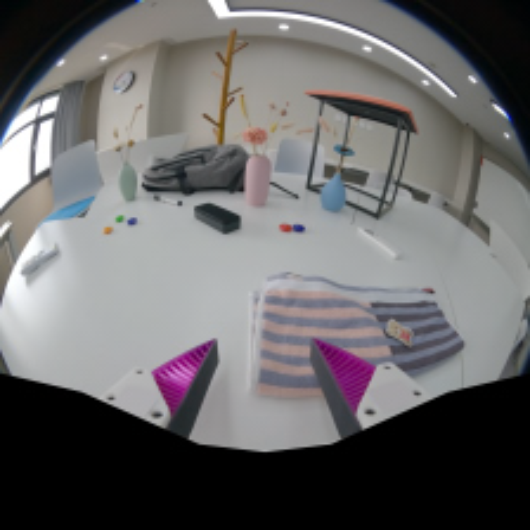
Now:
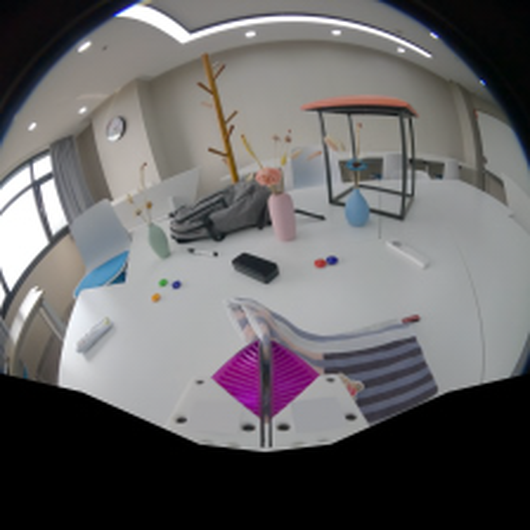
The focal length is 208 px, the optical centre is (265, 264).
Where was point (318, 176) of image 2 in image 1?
[300, 166]
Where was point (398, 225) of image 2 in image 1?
[373, 221]
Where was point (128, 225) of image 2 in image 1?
[105, 175]
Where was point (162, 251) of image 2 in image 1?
[128, 194]
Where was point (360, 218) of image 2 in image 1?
[335, 205]
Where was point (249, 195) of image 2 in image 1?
[229, 157]
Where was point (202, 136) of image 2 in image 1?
[200, 108]
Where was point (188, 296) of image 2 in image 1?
[140, 233]
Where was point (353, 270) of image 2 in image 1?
[320, 242]
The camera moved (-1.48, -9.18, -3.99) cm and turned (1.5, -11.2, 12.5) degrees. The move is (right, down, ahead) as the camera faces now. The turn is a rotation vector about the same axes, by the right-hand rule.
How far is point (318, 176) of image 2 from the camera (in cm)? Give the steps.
In image 1: (300, 166)
Lens distortion: too large to triangulate
Estimated depth ≈ 151.3 cm
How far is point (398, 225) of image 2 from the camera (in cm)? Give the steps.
In image 1: (373, 221)
Lens distortion: too large to triangulate
Estimated depth ≈ 60.8 cm
